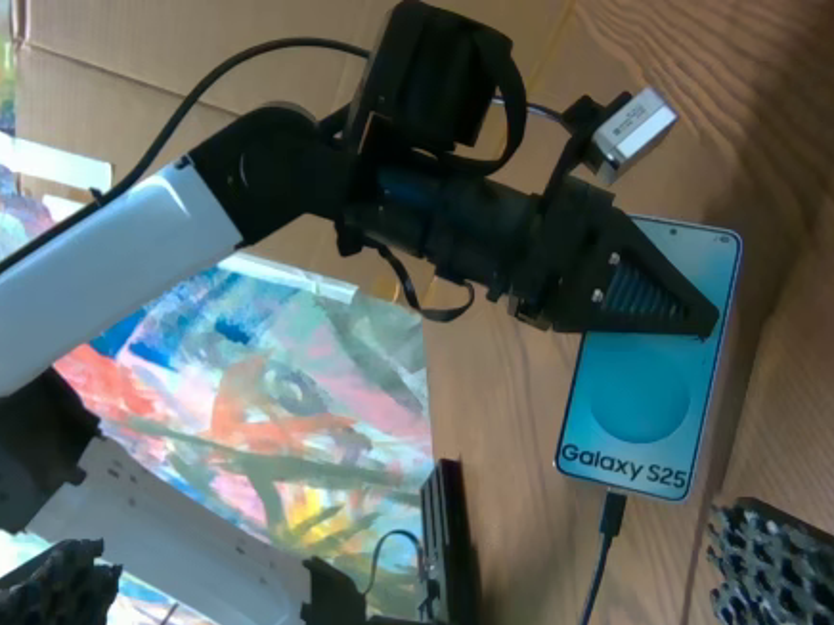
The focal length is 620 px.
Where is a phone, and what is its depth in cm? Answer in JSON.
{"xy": [645, 373], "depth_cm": 32.0}
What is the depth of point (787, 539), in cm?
7.5
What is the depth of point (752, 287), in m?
0.329
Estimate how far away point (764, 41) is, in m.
0.369
